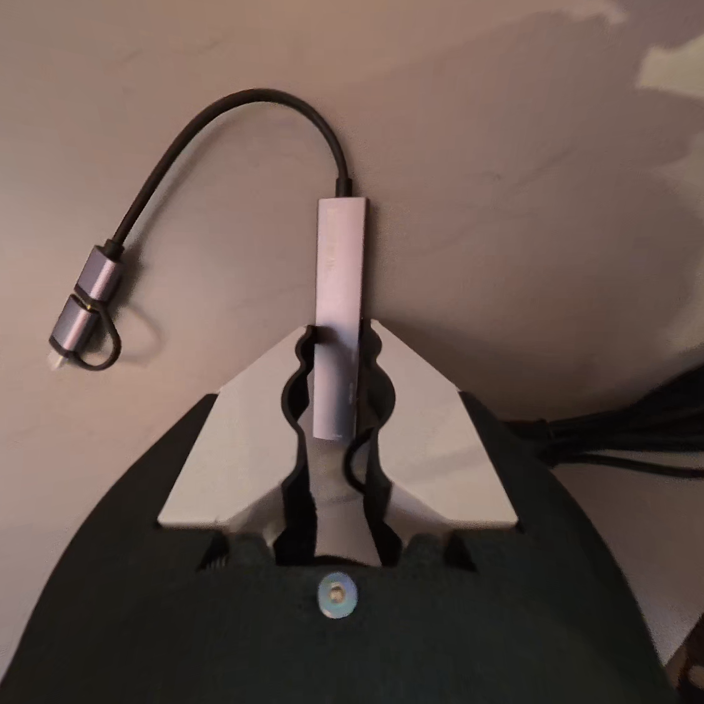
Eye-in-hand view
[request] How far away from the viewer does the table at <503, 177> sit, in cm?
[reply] The table at <503, 177> sits about 14.8 cm away.
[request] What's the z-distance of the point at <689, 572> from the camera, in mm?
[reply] 178 mm, roughly.
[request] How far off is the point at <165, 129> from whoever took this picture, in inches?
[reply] 5.5 in.
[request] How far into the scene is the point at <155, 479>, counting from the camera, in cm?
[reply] Somewhere near 6.8 cm.
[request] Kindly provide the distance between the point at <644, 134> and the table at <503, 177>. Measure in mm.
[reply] Just about 59 mm.
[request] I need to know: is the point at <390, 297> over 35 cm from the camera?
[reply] Nope
